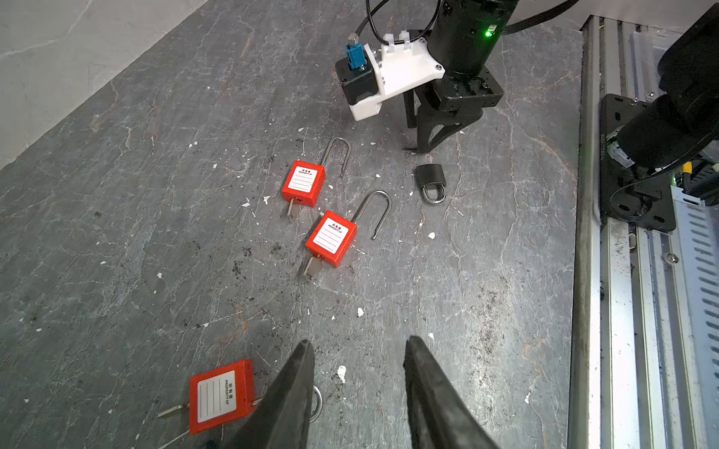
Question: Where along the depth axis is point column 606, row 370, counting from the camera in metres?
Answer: 0.231m.

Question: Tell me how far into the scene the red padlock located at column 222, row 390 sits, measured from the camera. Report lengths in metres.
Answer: 0.208m.

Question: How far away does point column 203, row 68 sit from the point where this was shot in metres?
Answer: 0.421m.

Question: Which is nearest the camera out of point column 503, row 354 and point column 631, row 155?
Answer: Point column 503, row 354.

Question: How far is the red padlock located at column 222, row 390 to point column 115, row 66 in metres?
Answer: 0.516m.

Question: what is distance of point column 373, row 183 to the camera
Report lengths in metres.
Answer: 0.319m.

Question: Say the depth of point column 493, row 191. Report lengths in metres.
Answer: 0.311m.

